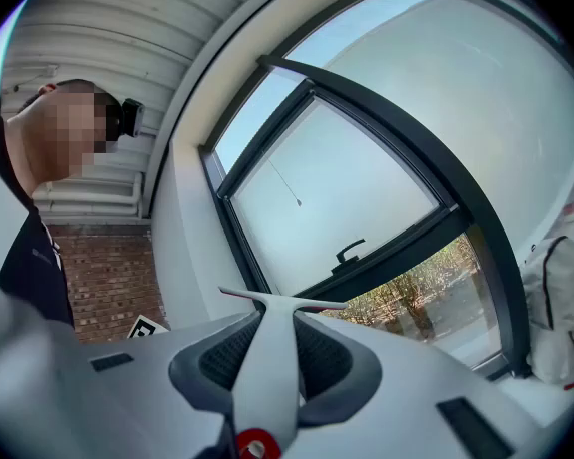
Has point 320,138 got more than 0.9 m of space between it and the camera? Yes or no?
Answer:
No
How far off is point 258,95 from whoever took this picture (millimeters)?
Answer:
1011 mm
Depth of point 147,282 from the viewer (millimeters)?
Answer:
1189 mm
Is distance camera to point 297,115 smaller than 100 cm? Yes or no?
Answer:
Yes
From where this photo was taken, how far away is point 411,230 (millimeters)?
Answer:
418 mm
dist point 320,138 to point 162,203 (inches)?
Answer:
52 in
